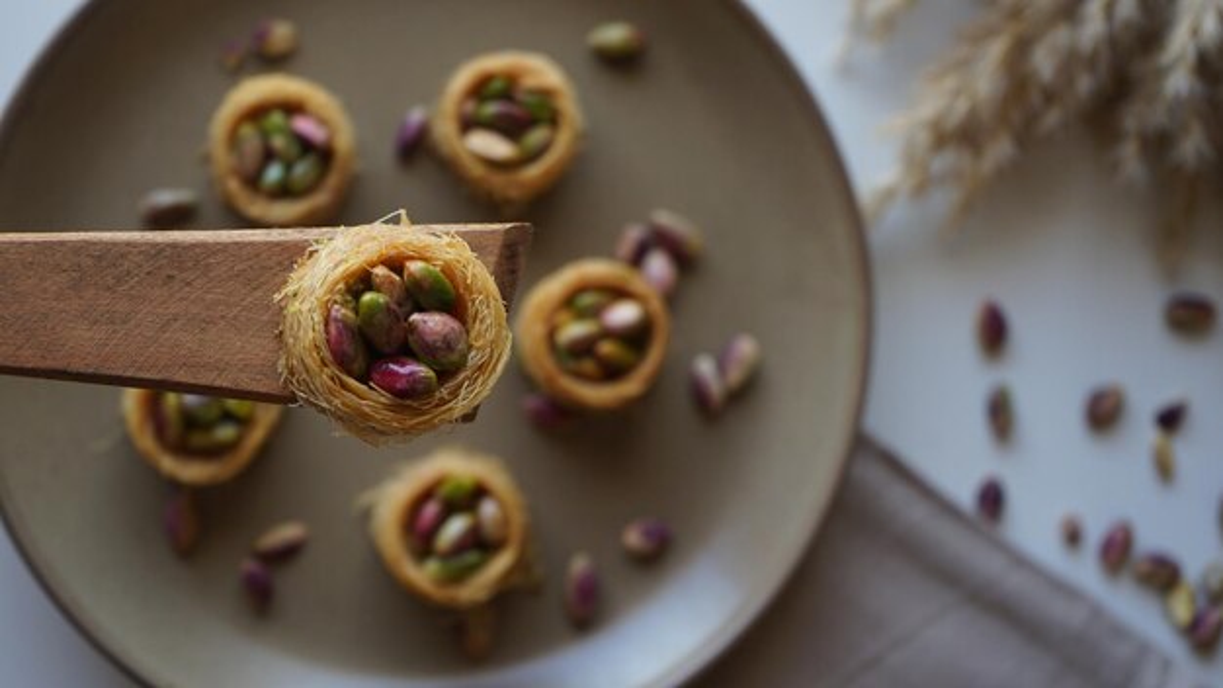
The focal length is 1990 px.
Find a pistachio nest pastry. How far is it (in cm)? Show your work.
Position in the image: (391, 331)
Opposite edges: (282, 327), (508, 335)
Span in pixels = √((508 - 282)² + (335 - 327)²) = 226 px
True span ≈ 4.7 cm
Depth = focal length · true span / span in pixels = 1990 · 4.7 / 226 = 41.4 cm
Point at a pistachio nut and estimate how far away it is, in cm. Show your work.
Position in the image: (346, 341)
Opposite edges: (333, 303), (358, 378)
Span in pixels = √((358 - 333)² + (378 - 303)²) = 79 px
True span ≈ 1.6 cm
Depth = focal length · true span / span in pixels = 1990 · 1.6 / 79 = 40.3 cm
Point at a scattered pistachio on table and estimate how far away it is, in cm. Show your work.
Position in the image: (581, 591)
Opposite edges: (581, 552), (581, 626)
Span in pixels = 626 - 552 = 74 px
True span ≈ 2.0 cm
Depth = focal length · true span / span in pixels = 1990 · 2.0 / 74 = 53.8 cm
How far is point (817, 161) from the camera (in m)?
0.550
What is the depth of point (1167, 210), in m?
0.594
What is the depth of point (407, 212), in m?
0.546
